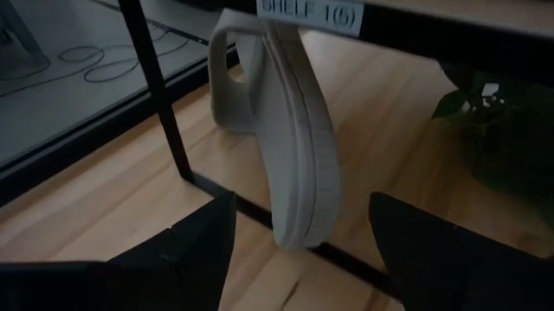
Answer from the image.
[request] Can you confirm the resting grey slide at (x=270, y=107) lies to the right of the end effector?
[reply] no
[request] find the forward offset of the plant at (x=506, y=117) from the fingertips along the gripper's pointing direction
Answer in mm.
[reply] about 118 mm
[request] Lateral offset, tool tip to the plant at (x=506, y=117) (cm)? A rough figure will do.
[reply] right 17 cm
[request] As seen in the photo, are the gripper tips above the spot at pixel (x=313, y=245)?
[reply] yes
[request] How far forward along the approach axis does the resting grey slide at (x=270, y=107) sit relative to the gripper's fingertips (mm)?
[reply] about 106 mm
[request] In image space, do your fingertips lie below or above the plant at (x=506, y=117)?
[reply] below
